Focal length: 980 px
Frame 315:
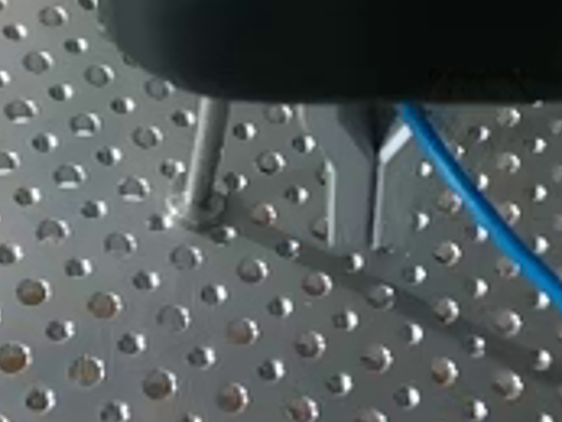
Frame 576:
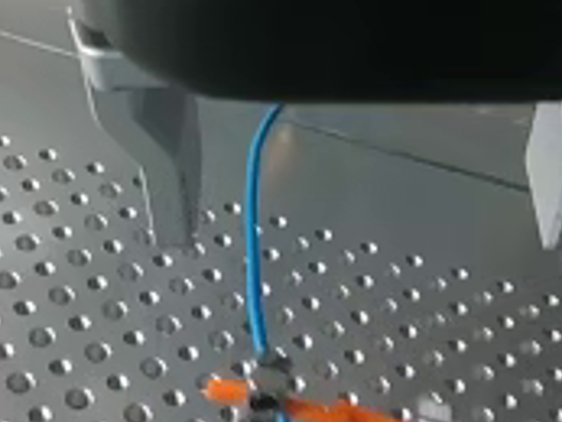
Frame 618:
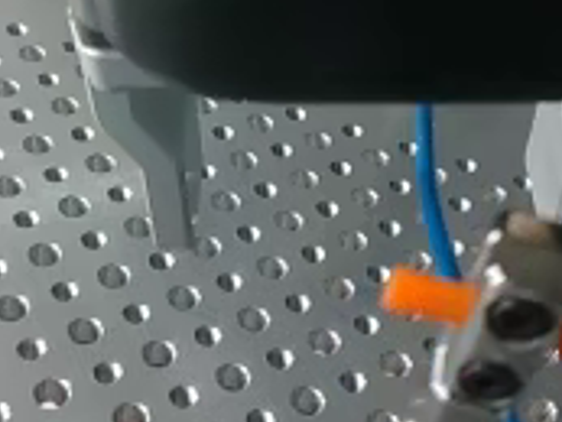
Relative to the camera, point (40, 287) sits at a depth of 0.26 meters.
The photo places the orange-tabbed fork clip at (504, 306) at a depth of 0.07 meters.
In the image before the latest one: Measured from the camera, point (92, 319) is 0.36 meters away.
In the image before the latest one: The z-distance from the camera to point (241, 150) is 0.44 meters.
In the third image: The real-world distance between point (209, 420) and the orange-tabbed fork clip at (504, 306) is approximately 0.19 meters.
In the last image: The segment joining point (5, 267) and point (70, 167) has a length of 0.04 meters.
